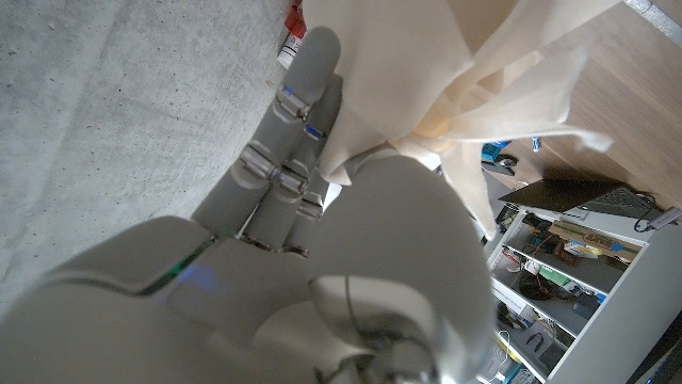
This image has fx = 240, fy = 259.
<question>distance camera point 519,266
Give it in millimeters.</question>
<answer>~2374 millimeters</answer>
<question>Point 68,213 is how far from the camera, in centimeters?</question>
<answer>~47.4 centimeters</answer>
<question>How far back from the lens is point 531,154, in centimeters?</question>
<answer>~93.7 centimeters</answer>
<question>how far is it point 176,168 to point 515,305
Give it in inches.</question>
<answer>~111.1 inches</answer>
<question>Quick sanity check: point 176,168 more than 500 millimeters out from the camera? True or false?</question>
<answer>true</answer>
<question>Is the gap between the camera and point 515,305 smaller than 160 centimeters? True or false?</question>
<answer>false</answer>
